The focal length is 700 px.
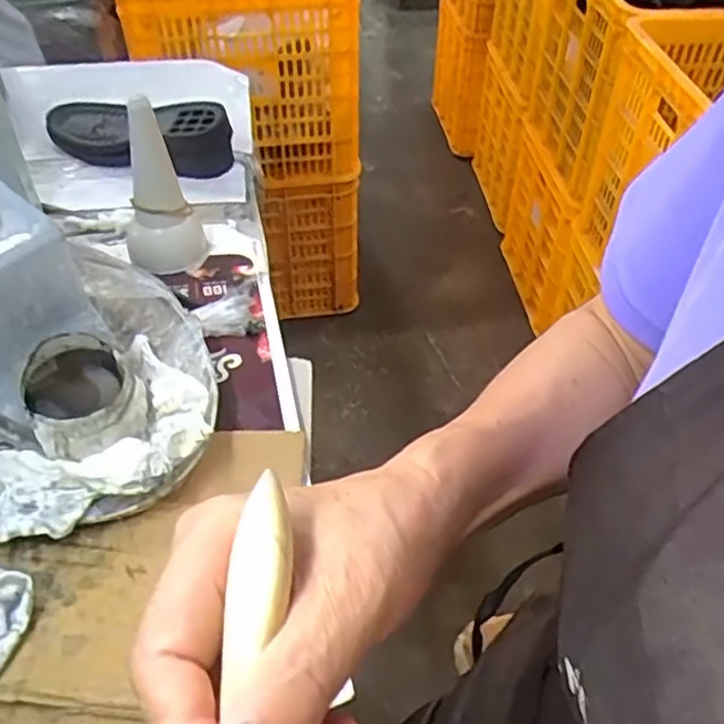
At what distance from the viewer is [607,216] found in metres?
1.251

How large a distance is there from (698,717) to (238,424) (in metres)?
0.373

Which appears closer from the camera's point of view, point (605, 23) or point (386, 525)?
point (386, 525)

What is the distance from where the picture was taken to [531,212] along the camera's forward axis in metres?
1.663

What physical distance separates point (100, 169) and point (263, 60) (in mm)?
554

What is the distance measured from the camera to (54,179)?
73.7 cm

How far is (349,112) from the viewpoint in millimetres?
1343

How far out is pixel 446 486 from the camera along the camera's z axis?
0.246m

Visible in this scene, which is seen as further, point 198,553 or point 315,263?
point 315,263

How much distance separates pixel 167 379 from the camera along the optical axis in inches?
19.29

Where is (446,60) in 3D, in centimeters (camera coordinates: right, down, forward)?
(25.8, -92.3, 214.8)

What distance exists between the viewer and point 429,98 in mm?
2447

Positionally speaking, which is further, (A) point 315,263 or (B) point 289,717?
(A) point 315,263

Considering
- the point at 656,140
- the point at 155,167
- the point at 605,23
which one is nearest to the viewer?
the point at 155,167

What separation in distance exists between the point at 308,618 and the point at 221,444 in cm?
31.1

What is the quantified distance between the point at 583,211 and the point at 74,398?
3.518ft

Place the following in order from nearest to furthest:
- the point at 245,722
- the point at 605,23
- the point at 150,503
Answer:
the point at 245,722
the point at 150,503
the point at 605,23

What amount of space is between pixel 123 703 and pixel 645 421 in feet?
0.951

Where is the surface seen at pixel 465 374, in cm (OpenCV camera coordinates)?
(24.3, 3.0, 165.4)

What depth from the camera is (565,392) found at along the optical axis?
33.1 centimetres

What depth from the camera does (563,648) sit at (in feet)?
0.848

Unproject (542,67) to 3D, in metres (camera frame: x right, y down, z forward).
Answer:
(0.387, -0.630, 1.505)

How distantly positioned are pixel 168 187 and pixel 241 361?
23.2 cm
